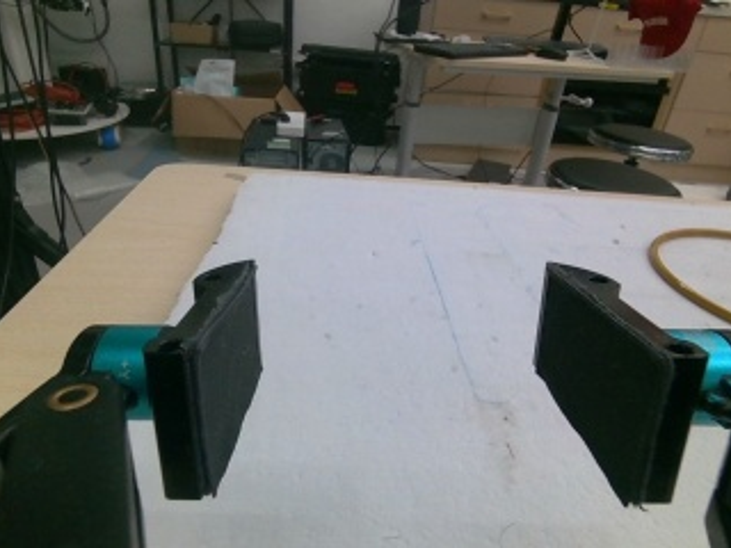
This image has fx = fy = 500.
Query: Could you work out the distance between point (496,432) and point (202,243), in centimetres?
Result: 23.6 centimetres
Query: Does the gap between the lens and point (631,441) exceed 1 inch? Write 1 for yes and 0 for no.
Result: 1
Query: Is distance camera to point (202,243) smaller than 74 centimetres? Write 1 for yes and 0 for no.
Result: 1
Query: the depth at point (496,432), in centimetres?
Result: 19.0 centimetres
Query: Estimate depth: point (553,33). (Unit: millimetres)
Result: 1931 millimetres
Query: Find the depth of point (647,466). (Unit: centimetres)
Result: 7.3 centimetres
